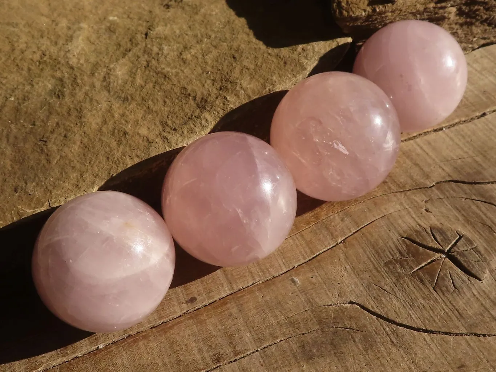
How far is the translucent pink crystal at pixel (x=103, y=261) from where the picture was taken? Round it.
0.25 m.
What's the z-distance of the spot at pixel (x=223, y=226) from the camera? Round it.
0.26 m.
Tell me the distance between the camera and the spot at pixel (x=115, y=314). Round it.
0.25 m.
What's the distance to the spot at pixel (x=191, y=93) from the camera position? Round it.
0.30 m.
